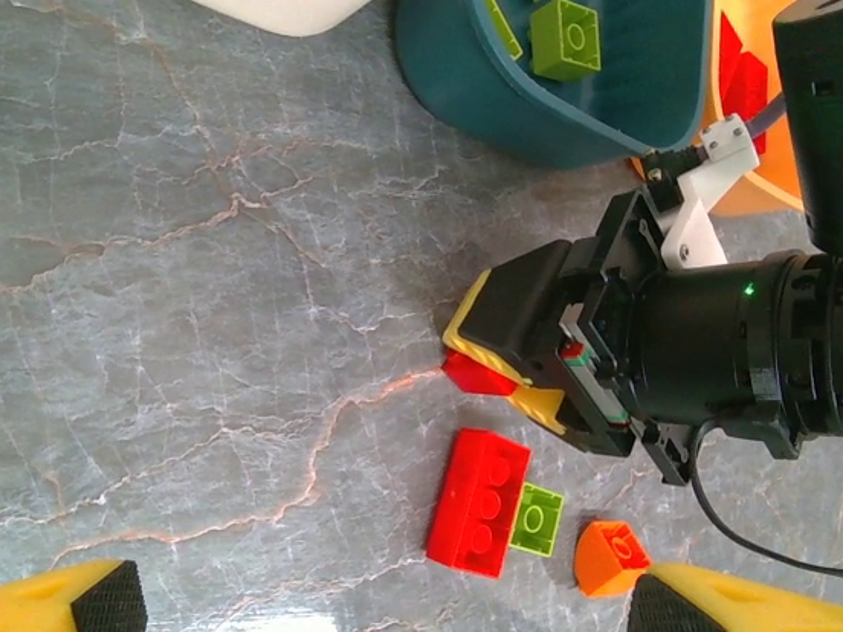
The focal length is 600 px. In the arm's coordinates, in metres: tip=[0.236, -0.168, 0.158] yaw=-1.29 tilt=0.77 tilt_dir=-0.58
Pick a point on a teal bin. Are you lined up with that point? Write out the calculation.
Teal bin: at (466, 67)
Going straight down, the gripper lands at: (146, 473)
Offset right in the picture ≈ 0.115 m
Offset up in the picture ≈ 0.159 m
Picture right, in the arm's axes = (cos(yaw), sin(yaw)) = (cos(-1.29), sin(-1.29)) = (0.277, -0.961)
Picture up, in the arm's axes = (-sin(yaw), cos(yaw)) = (0.961, 0.277)
Move = offset right × picture right + offset up × picture up = 0.115 × (0.277, -0.961) + 0.159 × (0.961, 0.277) = (0.185, -0.066) m
New position = tip + move = (0.236, -0.168) + (0.185, -0.066) = (0.421, -0.234) m
Length of the move = √(0.185² + (-0.066)²) = 0.196 m
Lined up (within 0.02 m)? 0.196 ≥ 0.02, so no
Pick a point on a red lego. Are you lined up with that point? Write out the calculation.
Red lego: at (486, 469)
Going straight down, the gripper lands at: (146, 473)
Offset right in the picture ≈ 0.144 m
Offset up in the picture ≈ -0.009 m
Picture right, in the arm's axes = (cos(yaw), sin(yaw)) = (cos(-1.29), sin(-1.29)) = (0.277, -0.961)
Picture up, in the arm's axes = (-sin(yaw), cos(yaw)) = (0.961, 0.277)
Move = offset right × picture right + offset up × picture up = 0.144 × (0.277, -0.961) + (-0.009) × (0.961, 0.277) = (0.031, -0.141) m
New position = tip + move = (0.236, -0.168) + (0.031, -0.141) = (0.267, -0.309) m
Length of the move = √(0.031² + (-0.141)²) = 0.144 m
Lined up (within 0.02 m)? 0.144 ≥ 0.02, so no
